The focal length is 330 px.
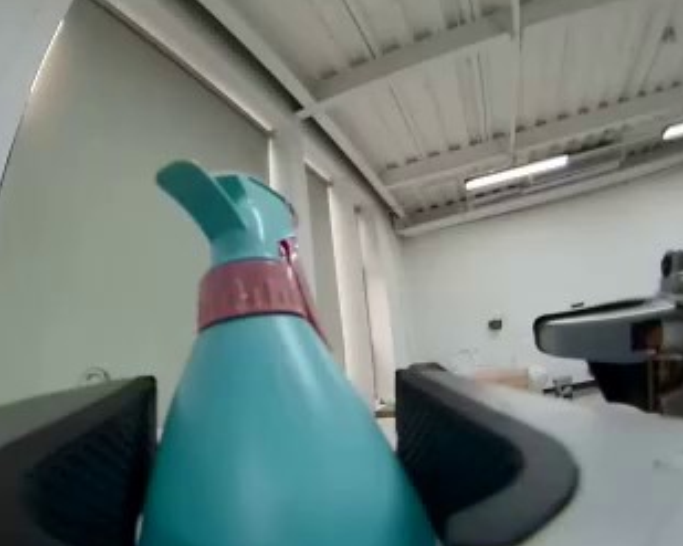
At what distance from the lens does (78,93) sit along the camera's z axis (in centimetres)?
84.7

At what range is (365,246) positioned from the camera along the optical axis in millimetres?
3552

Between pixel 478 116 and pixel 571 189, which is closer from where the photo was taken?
pixel 478 116

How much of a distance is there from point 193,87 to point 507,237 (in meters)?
4.159

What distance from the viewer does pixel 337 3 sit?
1.534m

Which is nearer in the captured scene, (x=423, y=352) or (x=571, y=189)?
(x=571, y=189)

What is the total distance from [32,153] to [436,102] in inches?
109.97

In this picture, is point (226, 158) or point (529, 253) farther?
point (529, 253)

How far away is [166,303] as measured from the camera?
1.190 metres

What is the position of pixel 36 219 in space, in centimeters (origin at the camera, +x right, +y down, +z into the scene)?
(-88.5, -12.8, 71.6)

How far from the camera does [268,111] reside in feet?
6.403

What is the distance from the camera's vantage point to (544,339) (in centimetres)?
24.1

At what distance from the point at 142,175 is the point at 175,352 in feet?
2.387

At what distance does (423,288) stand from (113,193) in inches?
165.87

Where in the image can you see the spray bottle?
(277, 540)

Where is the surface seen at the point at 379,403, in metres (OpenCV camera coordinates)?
(0.354, 1.160, 2.999)

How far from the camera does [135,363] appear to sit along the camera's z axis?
3.347 ft

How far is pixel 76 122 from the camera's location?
0.847 meters
